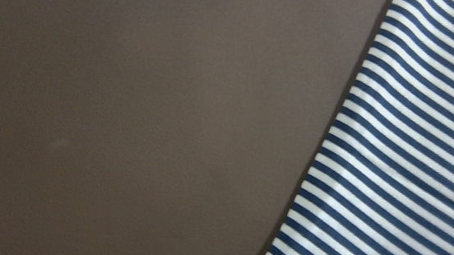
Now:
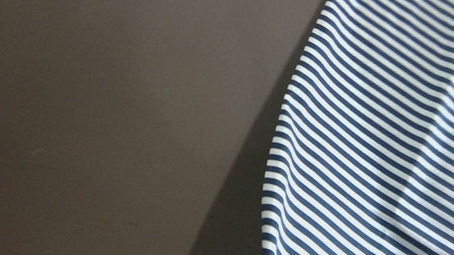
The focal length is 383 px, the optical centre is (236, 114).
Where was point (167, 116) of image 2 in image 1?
[215, 100]
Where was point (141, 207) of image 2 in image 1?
[185, 213]
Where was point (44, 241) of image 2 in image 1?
[66, 254]
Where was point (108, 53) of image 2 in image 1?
[142, 25]
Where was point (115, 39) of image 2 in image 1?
[151, 7]
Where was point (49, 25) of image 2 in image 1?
out of view
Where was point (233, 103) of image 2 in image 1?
[296, 83]
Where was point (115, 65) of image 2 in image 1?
[151, 39]
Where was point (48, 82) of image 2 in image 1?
[73, 61]
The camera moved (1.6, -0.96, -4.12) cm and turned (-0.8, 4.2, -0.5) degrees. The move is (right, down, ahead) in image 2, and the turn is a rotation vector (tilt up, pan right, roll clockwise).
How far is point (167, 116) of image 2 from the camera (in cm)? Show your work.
Same point in image 1: (215, 100)
Lens distortion: small
With the camera's turn undone = (215, 100) rotated by (0.8, -4.2, 0.5) degrees = (187, 94)
Parallax in y = 94 − 116 = -22 px
Pixels from centre = 94 − 114 = -20 px
Depth = (focal length × move down − pixels from centre × move ahead) / parallax = (383 × (-0.96) − (-20) × (-4.12)) / (-22) = (-367.68 − 82.4) / (-22) = -450.08 / (-22) = 20.5 cm
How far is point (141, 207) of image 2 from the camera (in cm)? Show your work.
Same point in image 1: (185, 213)
Lens distortion: small
With the camera's turn undone = (185, 213) rotated by (0.8, -4.2, 0.5) degrees = (155, 208)
Parallax in x = 155 − 141 = 14 px
Pixels from centre = 155 − 236 = -81 px
Depth = (focal length × move right − pixels from centre × move ahead) / parallax = (383 × 1.6 − (-81) × (-4.12)) / 14 = (612.8 − 333.72) / 14 = 279.08 / 14 = 19.9 cm
